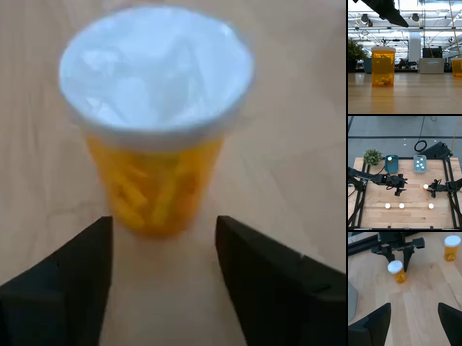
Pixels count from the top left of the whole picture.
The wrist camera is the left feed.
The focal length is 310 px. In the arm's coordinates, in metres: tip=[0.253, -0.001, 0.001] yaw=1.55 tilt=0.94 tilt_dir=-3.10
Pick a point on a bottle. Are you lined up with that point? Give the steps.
Bottle: at (157, 115)
Spot straight below the gripper: (163, 227)
Error right in the picture ~ -0.001 m
Error up in the picture ~ 0.004 m
Picture right, in the arm's axes = (cos(yaw), sin(yaw)) = (cos(1.55), sin(1.55)) = (0.021, 1.000)
Picture up, in the arm's axes = (-sin(yaw), cos(yaw)) = (-1.000, 0.021)
Move = error right * picture right + error up * picture up = -0.001 * (0.021, 1.000) + 0.004 * (-1.000, 0.021) = (-0.004, -0.001) m
New position = tip + move = (0.253, -0.001) + (-0.004, -0.001) = (0.249, -0.002) m
Length of the move = sqrt((-0.004)**2 + (-0.001)**2) = 0.004 m
Lined up (within 0.02 m)? 0.004 < 0.02, so yes
